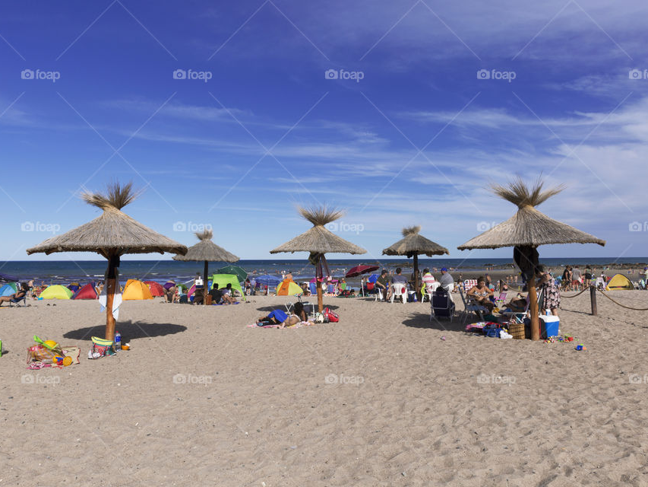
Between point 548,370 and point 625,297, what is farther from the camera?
point 625,297

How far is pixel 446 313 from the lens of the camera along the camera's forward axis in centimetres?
1183

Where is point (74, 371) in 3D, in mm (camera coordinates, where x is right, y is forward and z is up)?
(-4212, 7247, -2169)

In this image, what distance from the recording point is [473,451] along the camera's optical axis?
403cm

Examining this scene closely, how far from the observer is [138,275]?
186 ft

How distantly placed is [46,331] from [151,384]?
643 centimetres

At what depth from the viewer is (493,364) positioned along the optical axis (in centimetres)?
713

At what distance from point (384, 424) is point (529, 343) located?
5318mm

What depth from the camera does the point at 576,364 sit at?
7.10 m

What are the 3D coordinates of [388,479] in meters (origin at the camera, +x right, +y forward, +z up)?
(0.55, 3.59, -2.00)

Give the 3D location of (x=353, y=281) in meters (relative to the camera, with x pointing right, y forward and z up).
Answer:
(2.77, 39.68, -3.61)

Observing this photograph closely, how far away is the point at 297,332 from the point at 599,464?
301 inches

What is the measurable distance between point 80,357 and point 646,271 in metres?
27.6

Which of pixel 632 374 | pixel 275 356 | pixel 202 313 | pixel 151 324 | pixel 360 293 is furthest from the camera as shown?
pixel 360 293

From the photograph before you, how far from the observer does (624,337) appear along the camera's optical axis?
9100 mm

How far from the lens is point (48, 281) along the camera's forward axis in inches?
1563

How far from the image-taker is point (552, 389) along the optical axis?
579 centimetres

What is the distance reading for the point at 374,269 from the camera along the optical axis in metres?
22.5

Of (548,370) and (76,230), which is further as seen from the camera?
(76,230)

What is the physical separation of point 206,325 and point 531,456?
987 cm

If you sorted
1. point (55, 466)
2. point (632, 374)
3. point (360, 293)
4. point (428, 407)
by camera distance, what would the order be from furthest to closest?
1. point (360, 293)
2. point (632, 374)
3. point (428, 407)
4. point (55, 466)

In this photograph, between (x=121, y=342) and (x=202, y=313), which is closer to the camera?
(x=121, y=342)

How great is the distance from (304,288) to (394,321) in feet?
38.3
